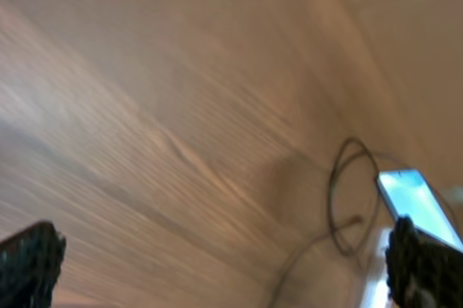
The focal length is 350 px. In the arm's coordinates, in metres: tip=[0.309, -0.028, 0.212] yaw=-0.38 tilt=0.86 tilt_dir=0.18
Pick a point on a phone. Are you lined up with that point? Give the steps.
Phone: pixel (403, 185)
Going straight down, the gripper lands at: (14, 151)
Offset right in the image ≈ 0.325 m
Offset up in the image ≈ -0.048 m
Image right, in the arm's axes = (cos(yaw), sin(yaw)) = (cos(-0.38), sin(-0.38)) = (0.929, -0.371)
Image up, in the arm's axes = (-sin(yaw), cos(yaw)) = (0.371, 0.929)
Move = offset right · image right + offset up · image up = 0.325 · (0.929, -0.371) + (-0.048) · (0.371, 0.929) = (0.284, -0.165) m
Goal = tip + move = (0.309, -0.028) + (0.284, -0.165) = (0.593, -0.193) m
Distance to move = √(0.284² + (-0.165)²) = 0.328 m
Lined up (within 0.02 m)? 0.328 ≥ 0.02, so no
